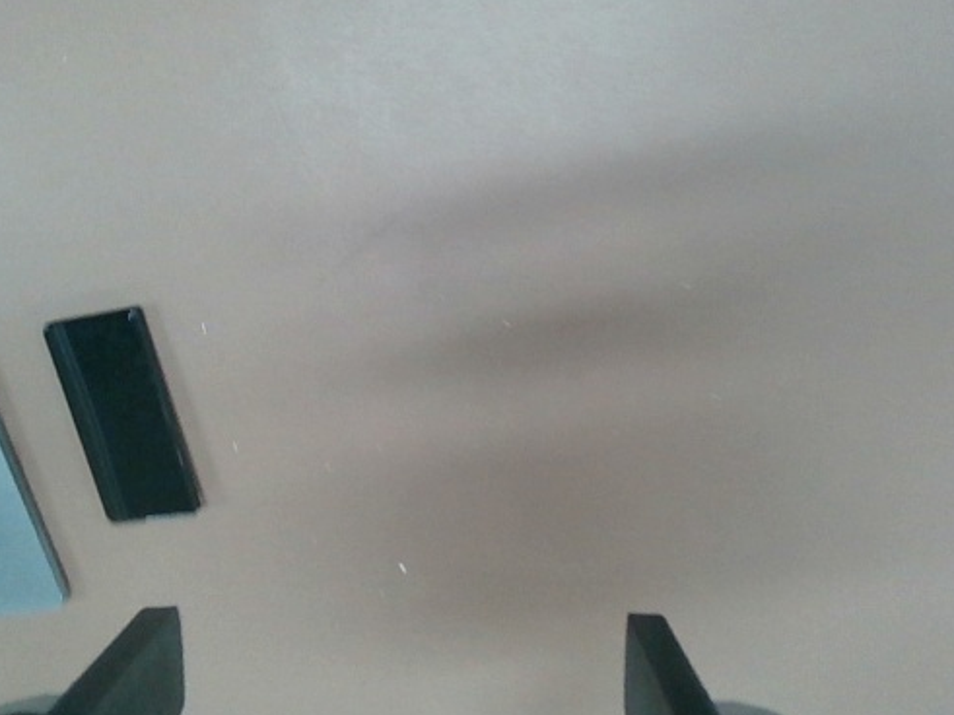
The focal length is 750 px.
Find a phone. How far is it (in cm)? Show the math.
Location: (125, 412)
Edges: (91, 315), (156, 515)
Apparent span = sqrt((156 - 91)^2 + (515 - 315)^2) = 210 px
Physical span: about 15.5 cm
Depth = focal length * physical span / apparent span = 750 * 15.5 / 210 = 55.4 cm
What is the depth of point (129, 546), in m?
0.58
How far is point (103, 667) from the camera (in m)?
0.12
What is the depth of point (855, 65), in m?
0.44
